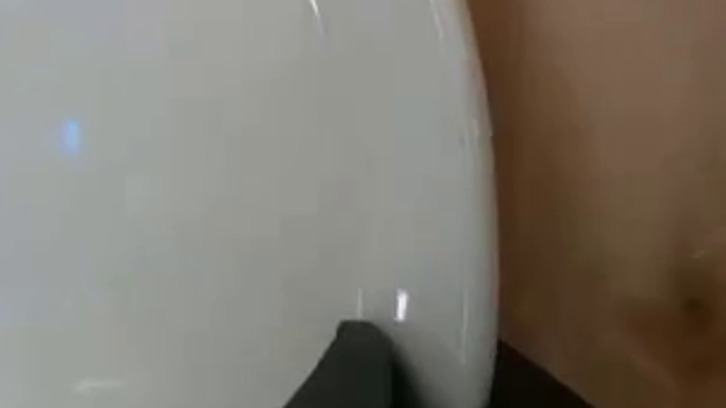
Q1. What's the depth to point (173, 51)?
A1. 4.9 inches.

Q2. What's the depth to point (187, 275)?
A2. 5.0 inches.

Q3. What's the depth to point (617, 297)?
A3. 4.0 inches.

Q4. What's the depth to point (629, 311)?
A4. 3.9 inches.

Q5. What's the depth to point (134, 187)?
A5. 5.1 inches.

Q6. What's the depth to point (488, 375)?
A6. 3.4 inches.

